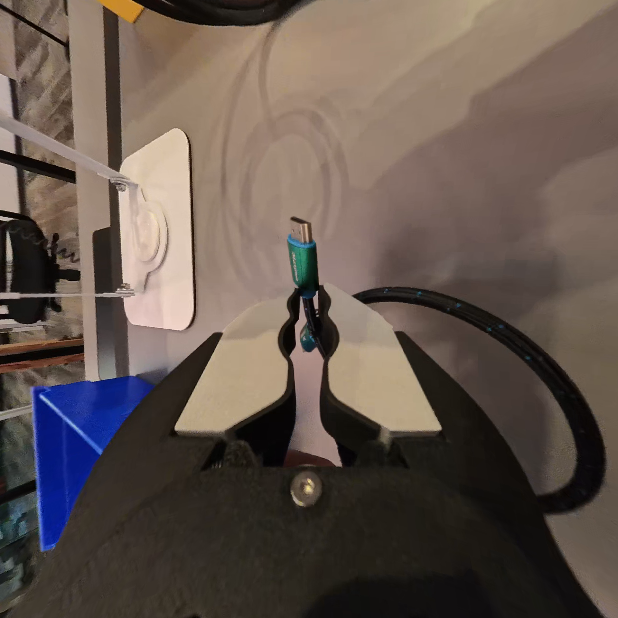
between pixel (210, 232) and pixel (391, 198) which is further from camera pixel (210, 232)
What's the depth of pixel (5, 239) in this frame? 144.3 cm
Need depth of pixel (471, 95) from the camera. 14.4 cm
I'm wondering how far pixel (53, 586) is from pixel (215, 193). 28.0 cm
Depth of pixel (215, 193) from the viewer? 26.4 cm
